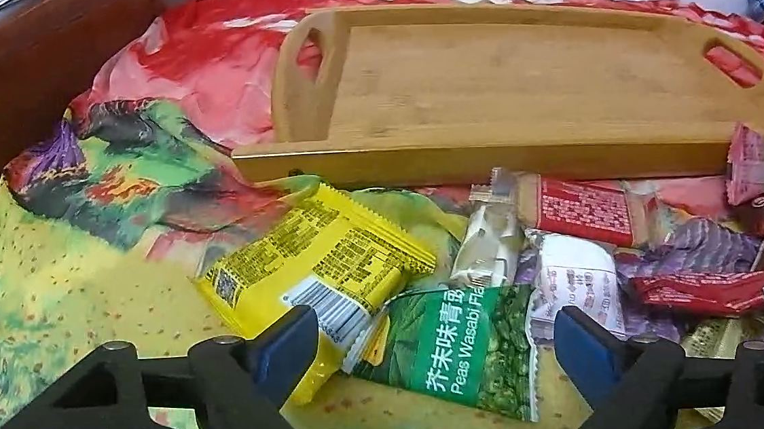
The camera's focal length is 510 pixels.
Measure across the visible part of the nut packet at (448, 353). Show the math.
True size ≈ 6.8 cm
Endpoints: (350, 353), (536, 353)
Size in pixels = 536 - 350 = 186 px
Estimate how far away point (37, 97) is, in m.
0.360
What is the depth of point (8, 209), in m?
0.240
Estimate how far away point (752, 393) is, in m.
0.070
